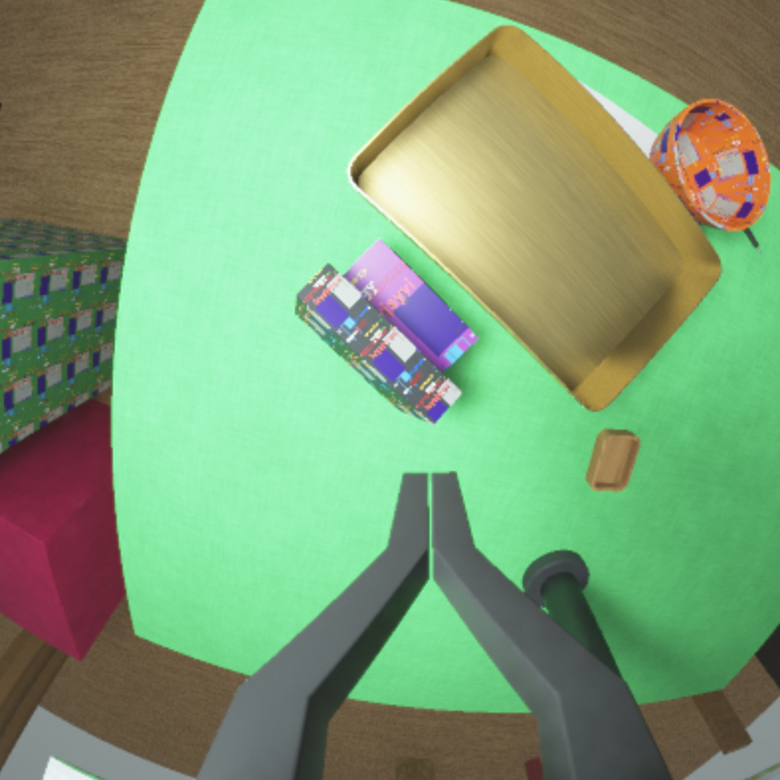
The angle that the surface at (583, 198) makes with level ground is 0 degrees.
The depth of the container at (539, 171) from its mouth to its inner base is 6.6 cm.
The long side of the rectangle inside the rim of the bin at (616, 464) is 6.4 cm.
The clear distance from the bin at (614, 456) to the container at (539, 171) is 6.6 cm.
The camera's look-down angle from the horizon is 72 degrees.
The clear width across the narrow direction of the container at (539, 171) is 20.3 cm.
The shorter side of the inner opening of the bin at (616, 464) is 4.3 cm.
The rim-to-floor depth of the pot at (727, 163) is 7.1 cm.
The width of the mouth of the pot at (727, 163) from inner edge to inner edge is 12.8 cm.
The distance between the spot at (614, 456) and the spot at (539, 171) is 32.9 cm.
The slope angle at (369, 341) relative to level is 20 degrees.
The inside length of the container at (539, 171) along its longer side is 31.0 cm.
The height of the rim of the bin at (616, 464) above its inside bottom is 1.4 cm.
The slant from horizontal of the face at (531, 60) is 90 degrees.
